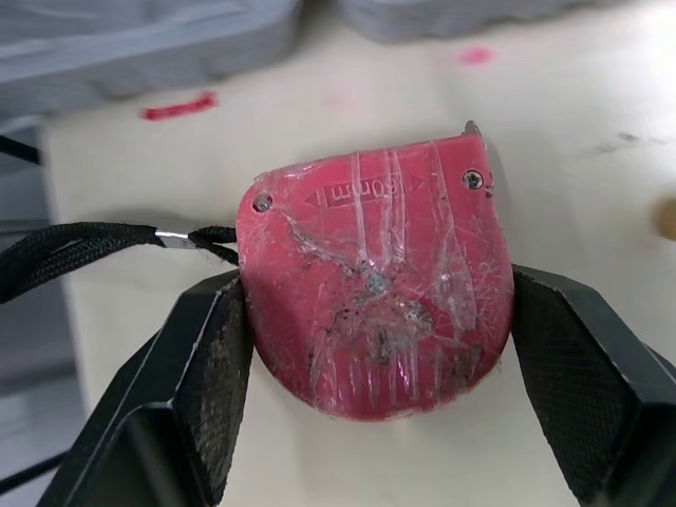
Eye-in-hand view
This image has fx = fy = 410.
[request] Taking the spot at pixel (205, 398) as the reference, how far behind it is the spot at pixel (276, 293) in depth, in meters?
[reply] 0.022
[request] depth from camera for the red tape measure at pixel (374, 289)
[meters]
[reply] 0.084
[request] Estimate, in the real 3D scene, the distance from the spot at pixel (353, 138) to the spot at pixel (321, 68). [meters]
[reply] 0.022
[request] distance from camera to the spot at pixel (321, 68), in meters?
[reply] 0.115
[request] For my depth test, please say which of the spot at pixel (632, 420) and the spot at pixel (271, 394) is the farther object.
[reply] spot at pixel (271, 394)
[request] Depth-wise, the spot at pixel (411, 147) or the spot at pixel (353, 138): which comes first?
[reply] spot at pixel (411, 147)
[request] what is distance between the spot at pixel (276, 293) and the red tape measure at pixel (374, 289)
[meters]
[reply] 0.020
